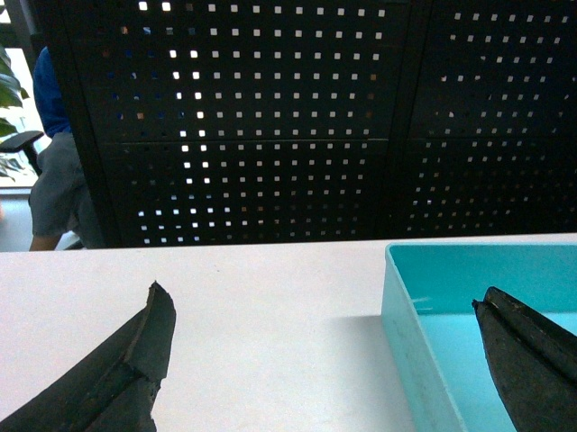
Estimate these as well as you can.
Tell me the distance from the viewpoint to the surface at (160, 91). Report lengths in millimetres. No need to be exact.
656 millimeters
Which is nearer to the camera, would you say: the surface at (408, 399) or the surface at (416, 33)?
the surface at (408, 399)
What is the distance between the camera and the surface at (408, 256) in millimetres? No need to be exact.
384 millimeters
